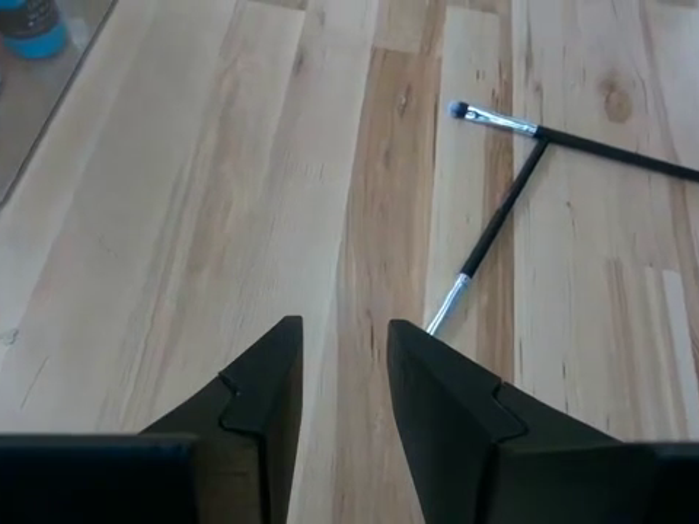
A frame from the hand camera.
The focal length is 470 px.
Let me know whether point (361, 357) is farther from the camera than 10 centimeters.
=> Yes
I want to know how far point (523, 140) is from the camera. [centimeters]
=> About 27.7 centimeters
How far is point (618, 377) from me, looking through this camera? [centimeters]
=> About 22.8 centimeters
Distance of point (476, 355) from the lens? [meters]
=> About 0.221 meters
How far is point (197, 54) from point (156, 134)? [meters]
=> About 0.061 meters
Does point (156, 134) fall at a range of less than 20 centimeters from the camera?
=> No
